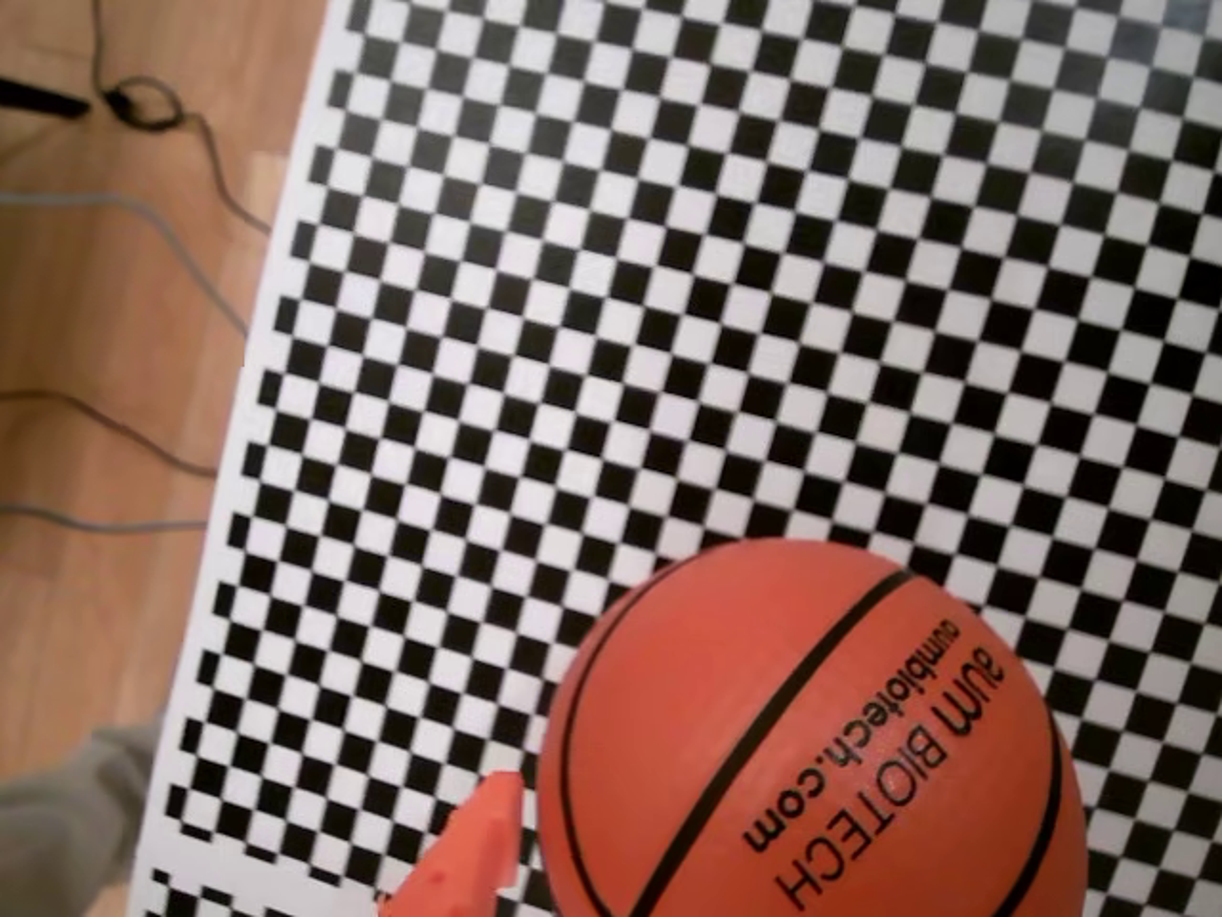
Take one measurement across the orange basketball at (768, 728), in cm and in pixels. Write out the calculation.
True size: about 5.1 cm
Edges: (548, 728), (1054, 728)
Size in the image = 1054 - 548 = 506 px
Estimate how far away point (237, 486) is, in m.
0.122
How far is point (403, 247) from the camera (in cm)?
11.7
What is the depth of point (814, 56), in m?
0.108
